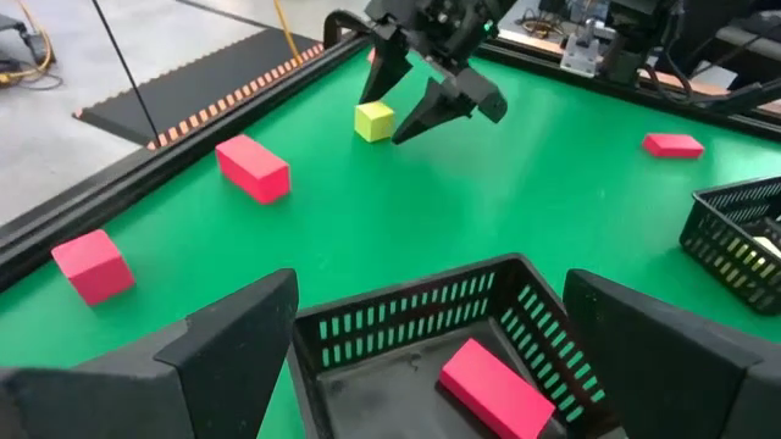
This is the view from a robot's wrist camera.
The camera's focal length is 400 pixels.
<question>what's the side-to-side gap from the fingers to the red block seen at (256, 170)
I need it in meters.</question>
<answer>0.124 meters to the left to line up with the red block seen at (256, 170).</answer>
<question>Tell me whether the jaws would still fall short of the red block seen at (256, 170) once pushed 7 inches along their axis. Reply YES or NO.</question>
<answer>YES</answer>
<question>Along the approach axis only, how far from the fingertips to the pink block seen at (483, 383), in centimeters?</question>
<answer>Approx. 8.7 centimeters.</answer>
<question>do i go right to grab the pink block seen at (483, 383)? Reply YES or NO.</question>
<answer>YES</answer>
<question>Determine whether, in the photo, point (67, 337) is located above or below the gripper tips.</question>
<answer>Point (67, 337) appears below the gripper tips in the photo.</answer>
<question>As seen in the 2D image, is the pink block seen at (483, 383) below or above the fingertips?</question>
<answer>The pink block seen at (483, 383) appears below the fingertips in the 2D image.</answer>
